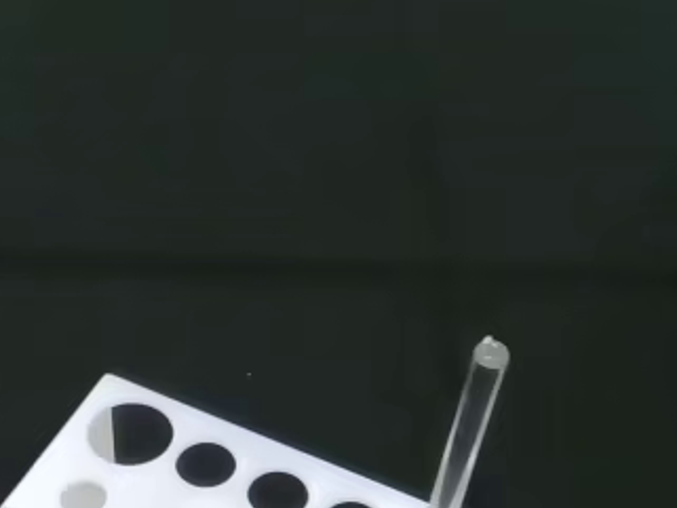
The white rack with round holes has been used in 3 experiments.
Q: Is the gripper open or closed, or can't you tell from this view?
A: Can't tell; no gripper visible
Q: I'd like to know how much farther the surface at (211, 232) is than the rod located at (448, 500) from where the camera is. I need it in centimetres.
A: 34.4 cm
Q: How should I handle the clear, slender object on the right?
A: Grip it gently and keep it steady, since it may be fragile.
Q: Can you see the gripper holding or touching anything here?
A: No, no gripper is visible
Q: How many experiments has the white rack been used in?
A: The white rack has been used in 3 experiments.
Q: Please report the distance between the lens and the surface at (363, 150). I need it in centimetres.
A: 73.6 cm
